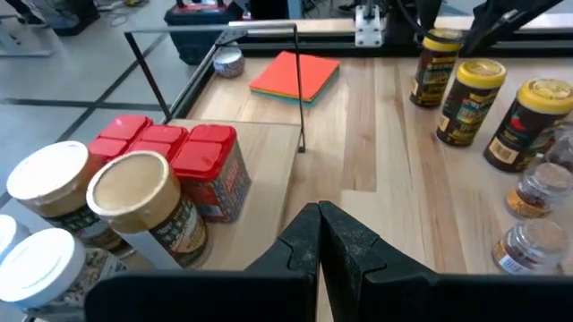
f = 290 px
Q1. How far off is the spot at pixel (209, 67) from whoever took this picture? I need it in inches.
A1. About 22.9 in.

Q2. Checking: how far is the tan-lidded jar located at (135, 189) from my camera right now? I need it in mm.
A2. About 199 mm.

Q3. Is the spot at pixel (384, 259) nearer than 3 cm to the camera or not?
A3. No.

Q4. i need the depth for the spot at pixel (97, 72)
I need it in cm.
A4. About 241.5 cm.

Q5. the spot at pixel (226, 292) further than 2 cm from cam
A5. Yes.

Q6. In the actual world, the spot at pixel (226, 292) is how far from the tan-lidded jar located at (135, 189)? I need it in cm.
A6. About 19.2 cm.

